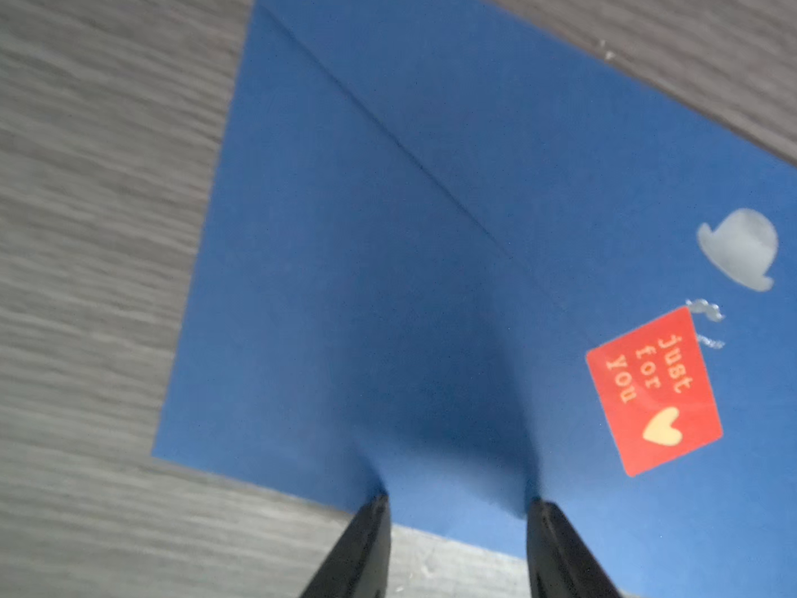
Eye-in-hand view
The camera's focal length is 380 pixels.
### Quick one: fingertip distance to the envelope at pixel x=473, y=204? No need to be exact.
0.07 metres

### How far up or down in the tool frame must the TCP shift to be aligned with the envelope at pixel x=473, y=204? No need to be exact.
0.07 metres up

